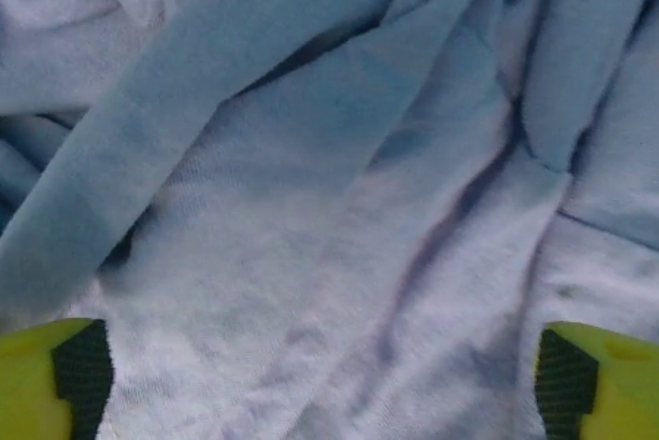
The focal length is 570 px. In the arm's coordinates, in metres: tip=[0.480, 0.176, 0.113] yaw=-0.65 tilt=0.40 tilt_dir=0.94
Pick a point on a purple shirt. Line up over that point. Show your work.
Purple shirt: pixel (325, 156)
Spot straight below the gripper: (319, 303)
Offset right in the picture ~ 0.001 m
Offset up in the picture ~ 0.031 m
Picture right, in the arm's axes = (cos(yaw), sin(yaw)) = (cos(-0.65), sin(-0.65)) = (0.796, -0.605)
Picture up, in the arm's axes = (-sin(yaw), cos(yaw)) = (0.605, 0.796)
Move = offset right * picture right + offset up * picture up = 0.001 * (0.796, -0.605) + 0.031 * (0.605, 0.796) = (0.020, 0.024) m
New position = tip + move = (0.480, 0.176) + (0.020, 0.024) = (0.500, 0.200) m
Distance to move = sqrt(0.020**2 + 0.024**2) = 0.031 m
Lined up before moving (within 0.02 m)? 0.031 >= 0.02, so no
